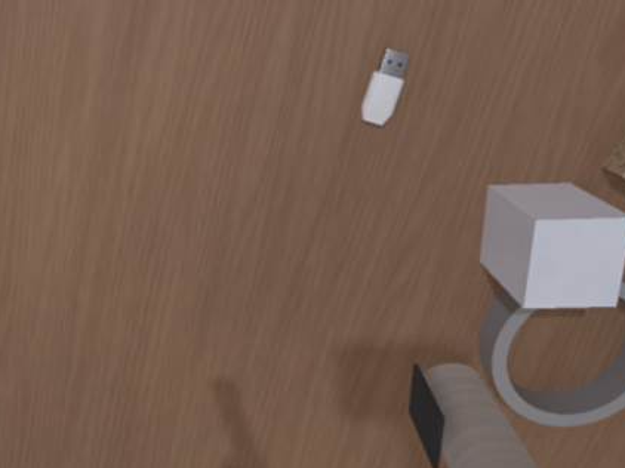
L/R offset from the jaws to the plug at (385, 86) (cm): 9.0 right
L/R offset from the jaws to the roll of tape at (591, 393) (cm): 22.4 right
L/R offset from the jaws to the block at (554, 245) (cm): 16.0 right
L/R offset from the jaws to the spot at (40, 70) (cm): 8.3 left
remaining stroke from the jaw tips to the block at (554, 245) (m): 0.188
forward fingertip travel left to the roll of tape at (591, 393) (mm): 233
